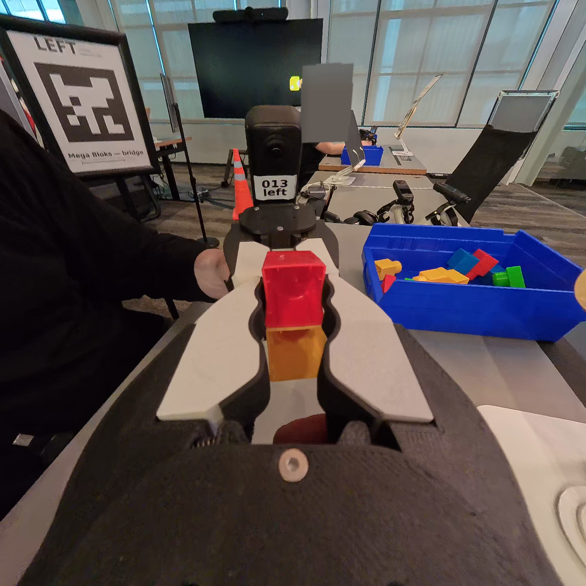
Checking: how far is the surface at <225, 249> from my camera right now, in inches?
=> about 8.0 in
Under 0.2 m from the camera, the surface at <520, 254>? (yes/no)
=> no
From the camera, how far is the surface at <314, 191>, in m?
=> about 1.270 m
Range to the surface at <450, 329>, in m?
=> about 0.391 m
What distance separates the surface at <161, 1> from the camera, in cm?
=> about 378.9 cm
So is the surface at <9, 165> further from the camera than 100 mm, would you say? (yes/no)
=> yes
